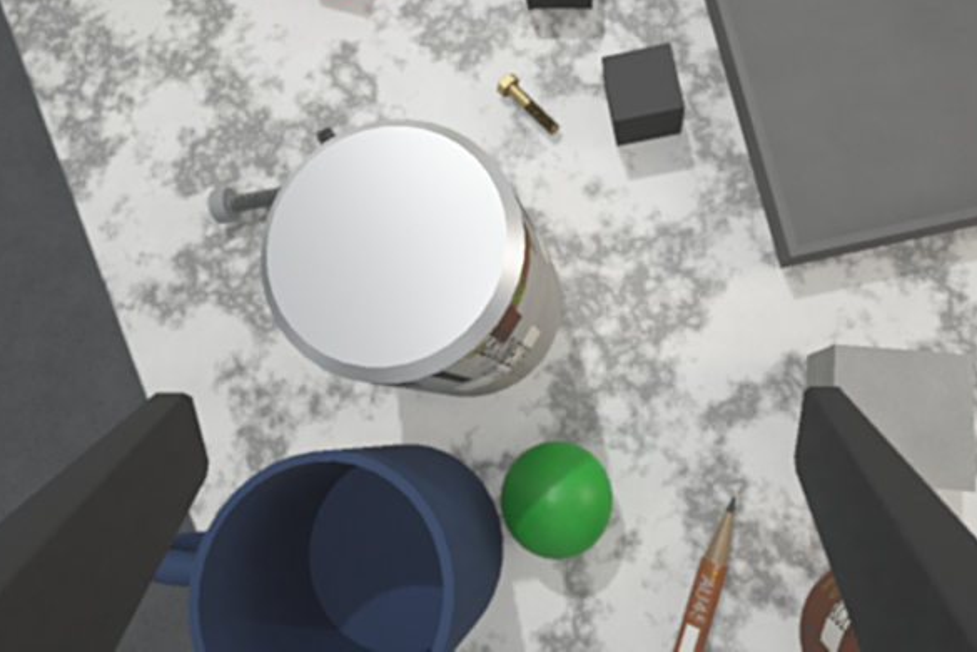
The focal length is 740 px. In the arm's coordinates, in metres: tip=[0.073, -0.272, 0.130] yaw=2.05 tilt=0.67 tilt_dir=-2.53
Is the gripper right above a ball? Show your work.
Ball: at (556, 500)
Going straight down, the gripper lands at: (584, 425)
Error right in the picture ≈ -0.007 m
Error up in the picture ≈ -0.024 m
Picture right, in the arm's axes = (cos(yaw), sin(yaw)) = (cos(2.05), sin(2.05)) = (-0.461, 0.887)
Picture up, in the arm's axes = (-sin(yaw), cos(yaw)) = (-0.887, -0.461)
Move = error right × picture right + error up × picture up = -0.007 × (-0.461, 0.887) + (-0.024) × (-0.887, -0.461) = (0.025, 0.005) m
Goal = tip + move = (0.073, -0.272) + (0.025, 0.005) = (0.098, -0.267) m
Distance to move = √(0.025² + 0.005²) = 0.025 m
Lined up (within 0.02 m)? 0.025 ≥ 0.02, so no
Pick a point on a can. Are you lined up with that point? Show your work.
Can: at (410, 263)
Going straight down, the gripper lands at: (584, 425)
Error right in the picture ≈ -0.038 m
Error up in the picture ≈ 0.042 m
Picture right, in the arm's axes = (cos(yaw), sin(yaw)) = (cos(2.05), sin(2.05)) = (-0.461, 0.887)
Picture up, in the arm's axes = (-sin(yaw), cos(yaw)) = (-0.887, -0.461)
Move = error right × picture right + error up × picture up = -0.038 × (-0.461, 0.887) + 0.042 × (-0.887, -0.461) = (-0.020, -0.053) m
Goal = tip + move = (0.073, -0.272) + (-0.020, -0.053) = (0.053, -0.325) m
Distance to move = √((-0.020)² + (-0.053)²) = 0.057 m
Lined up (within 0.02 m)? 0.057 ≥ 0.02, so no
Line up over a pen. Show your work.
Pen: at (705, 589)
Going straight down, the gripper lands at: (584, 425)
Error right in the picture ≈ 0.043 m
Error up in the picture ≈ -0.056 m
Picture right, in the arm's axes = (cos(yaw), sin(yaw)) = (cos(2.05), sin(2.05)) = (-0.461, 0.887)
Picture up, in the arm's axes = (-sin(yaw), cos(yaw)) = (-0.887, -0.461)
Move = error right × picture right + error up × picture up = 0.043 × (-0.461, 0.887) + (-0.056) × (-0.887, -0.461) = (0.030, 0.064) m
Goal = tip + move = (0.073, -0.272) + (0.030, 0.064) = (0.103, -0.208) m
Distance to move = √(0.030² + 0.064²) = 0.071 m
Lined up already (within 0.02 m)? 0.071 ≥ 0.02, so no
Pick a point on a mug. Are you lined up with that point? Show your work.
Mug: at (343, 555)
Going straight down, the gripper lands at: (584, 425)
Error right in the picture ≈ -0.092 m
Error up in the picture ≈ -0.048 m
Picture right, in the arm's axes = (cos(yaw), sin(yaw)) = (cos(2.05), sin(2.05)) = (-0.461, 0.887)
Picture up, in the arm's axes = (-sin(yaw), cos(yaw)) = (-0.887, -0.461)
Move = error right × picture right + error up × picture up = -0.092 × (-0.461, 0.887) + (-0.048) × (-0.887, -0.461) = (0.085, -0.059) m
Goal = tip + move = (0.073, -0.272) + (0.085, -0.059) = (0.158, -0.331) m
Distance to move = √(0.085² + (-0.059)²) = 0.103 m
Lined up (within 0.02 m)? 0.103 ≥ 0.02, so no
